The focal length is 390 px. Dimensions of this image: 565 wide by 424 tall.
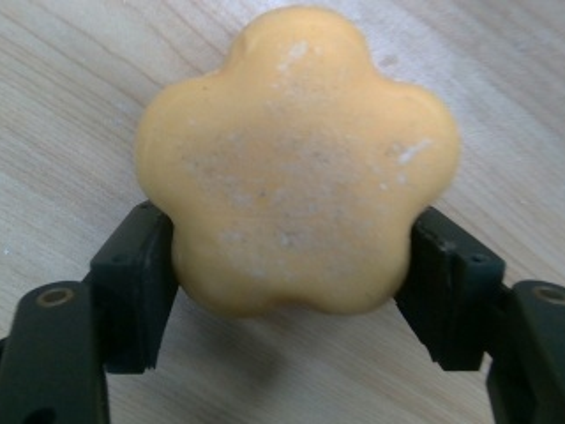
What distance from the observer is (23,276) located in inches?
4.14

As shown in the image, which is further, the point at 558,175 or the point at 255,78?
the point at 558,175

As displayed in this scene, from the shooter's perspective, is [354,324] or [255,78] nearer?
[255,78]

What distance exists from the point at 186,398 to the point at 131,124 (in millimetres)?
86

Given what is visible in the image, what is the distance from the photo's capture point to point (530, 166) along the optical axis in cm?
11.0

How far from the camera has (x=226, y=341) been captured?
0.117 m

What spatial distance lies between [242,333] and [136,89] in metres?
0.075

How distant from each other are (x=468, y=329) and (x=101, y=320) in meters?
0.066

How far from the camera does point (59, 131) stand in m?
0.096

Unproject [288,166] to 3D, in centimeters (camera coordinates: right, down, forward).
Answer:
(0.1, -0.8, 7.0)

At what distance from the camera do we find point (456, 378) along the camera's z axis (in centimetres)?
12.7

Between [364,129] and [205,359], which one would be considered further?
[205,359]

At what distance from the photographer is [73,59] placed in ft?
0.302

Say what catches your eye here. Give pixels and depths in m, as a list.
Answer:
- orange flower-shaped soap (295, 163): 0.070 m

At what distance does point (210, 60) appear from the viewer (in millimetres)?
95

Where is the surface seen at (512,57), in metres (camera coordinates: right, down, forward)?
(0.059, -0.040, 0.102)

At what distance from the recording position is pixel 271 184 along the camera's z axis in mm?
71

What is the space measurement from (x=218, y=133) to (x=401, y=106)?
0.034m
